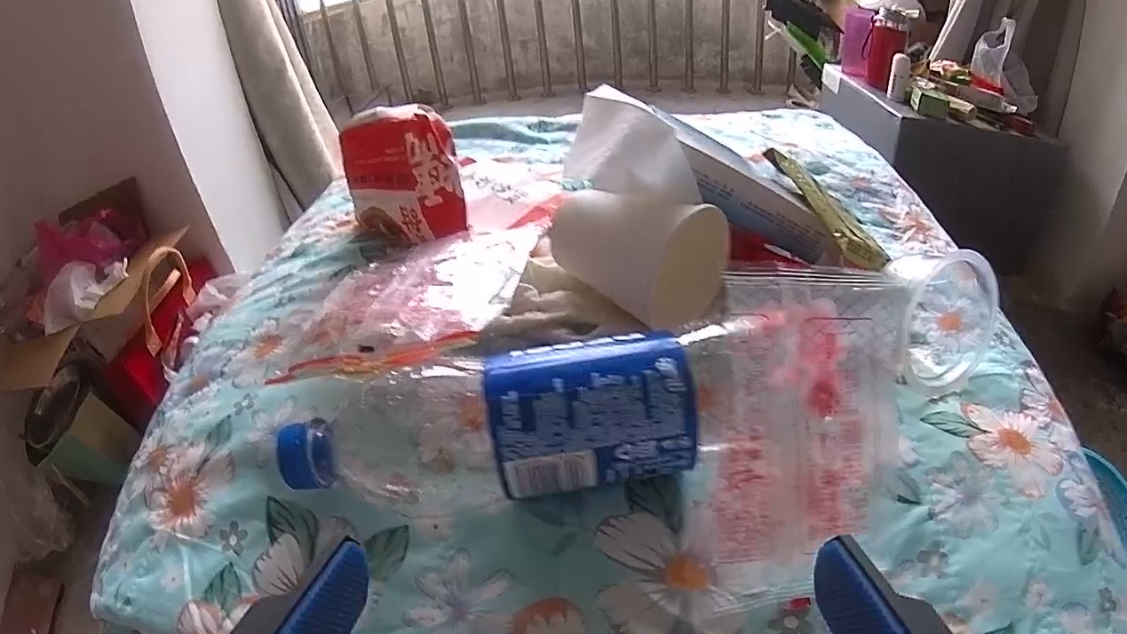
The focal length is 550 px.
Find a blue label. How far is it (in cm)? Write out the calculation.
Position in the image: (584, 419)
Edge pixels: (488, 430), (695, 397)
Apparent span = √((695 - 488)² + (430 - 397)²) = 210 px
Actual span ≈ 7.8 cm
Depth = focal length × actual span / apparent span = 550 × 7.8 / 210 = 20.4 cm
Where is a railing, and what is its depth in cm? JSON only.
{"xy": [584, 28], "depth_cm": 184.5}
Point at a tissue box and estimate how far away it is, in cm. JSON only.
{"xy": [726, 178], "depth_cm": 28.5}
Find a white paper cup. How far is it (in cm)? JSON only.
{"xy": [657, 256], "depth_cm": 25.9}
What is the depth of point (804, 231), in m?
0.307
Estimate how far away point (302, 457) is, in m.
0.210
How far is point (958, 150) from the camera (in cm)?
84.6
